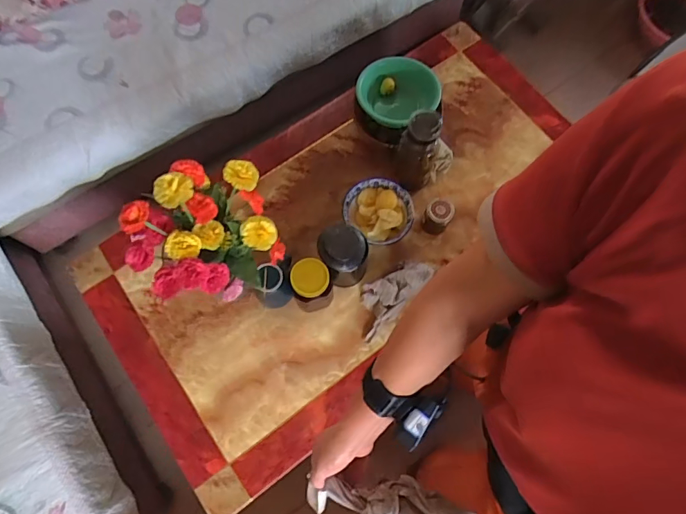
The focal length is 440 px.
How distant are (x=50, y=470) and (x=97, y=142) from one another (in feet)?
2.647

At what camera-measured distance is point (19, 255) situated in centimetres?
134.4

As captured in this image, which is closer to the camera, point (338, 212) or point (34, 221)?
point (338, 212)

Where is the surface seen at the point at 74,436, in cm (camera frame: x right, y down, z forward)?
(-60.7, 40.7, 100.5)

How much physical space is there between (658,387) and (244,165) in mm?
552

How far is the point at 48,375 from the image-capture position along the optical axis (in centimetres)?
106.3

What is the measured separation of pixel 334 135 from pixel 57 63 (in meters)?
0.891

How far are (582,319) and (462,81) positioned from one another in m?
1.049

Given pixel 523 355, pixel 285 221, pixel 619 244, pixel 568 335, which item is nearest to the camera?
pixel 619 244

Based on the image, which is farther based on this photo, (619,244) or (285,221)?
(285,221)

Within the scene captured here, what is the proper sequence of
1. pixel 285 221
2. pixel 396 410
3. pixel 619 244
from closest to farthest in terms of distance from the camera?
pixel 619 244
pixel 396 410
pixel 285 221

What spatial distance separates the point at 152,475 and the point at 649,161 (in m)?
1.419

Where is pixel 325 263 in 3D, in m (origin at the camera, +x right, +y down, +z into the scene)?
(-0.034, 0.012, 0.860)

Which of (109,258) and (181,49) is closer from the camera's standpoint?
(109,258)

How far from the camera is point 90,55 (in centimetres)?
123.5

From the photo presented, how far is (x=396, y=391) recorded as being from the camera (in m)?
0.511

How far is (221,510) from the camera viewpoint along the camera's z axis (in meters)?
0.855

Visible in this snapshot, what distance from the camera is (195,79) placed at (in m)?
1.231

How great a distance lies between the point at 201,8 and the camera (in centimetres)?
131.9

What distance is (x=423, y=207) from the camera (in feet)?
3.446

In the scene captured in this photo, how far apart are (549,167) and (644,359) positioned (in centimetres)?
12.8

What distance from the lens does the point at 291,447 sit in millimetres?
884

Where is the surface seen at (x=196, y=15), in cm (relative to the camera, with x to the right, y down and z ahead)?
(-43.2, -71.5, 130.6)
